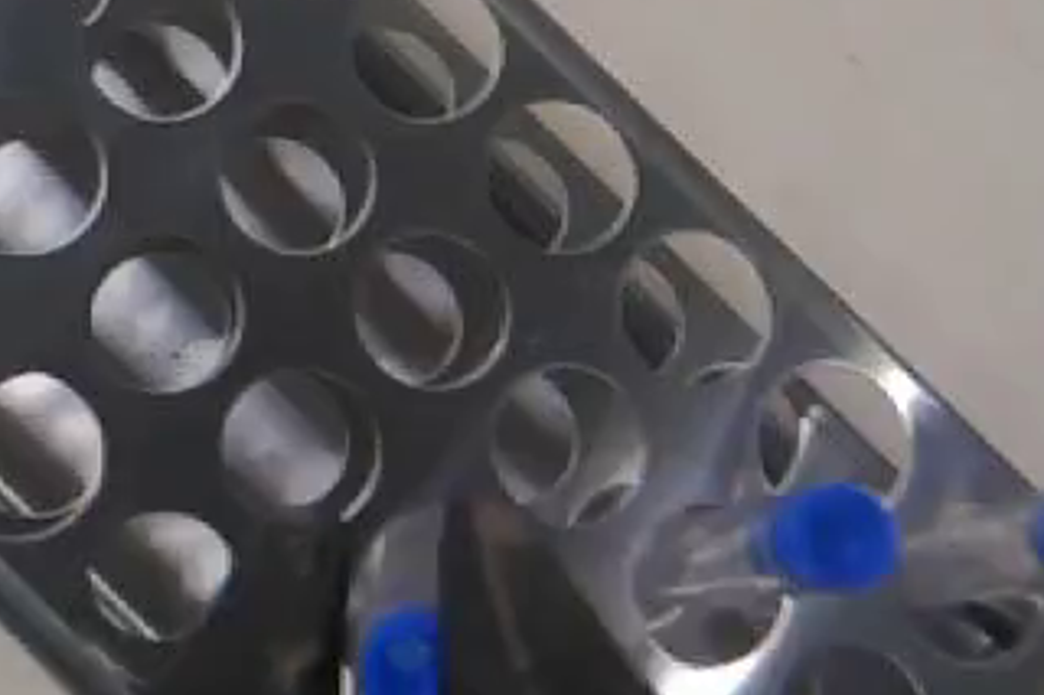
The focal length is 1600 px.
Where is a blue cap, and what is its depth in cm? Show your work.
Pixel: (827, 540)
Edge pixels: (748, 538), (898, 538)
Size in the image = 898 − 748 = 150 px
Physical size ≈ 1.8 cm
Depth = focal length × physical size / size in the image = 1600 × 1.8 / 150 = 19.2 cm
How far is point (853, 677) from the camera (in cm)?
21.8
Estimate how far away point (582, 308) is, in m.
0.221
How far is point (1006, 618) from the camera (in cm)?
22.0
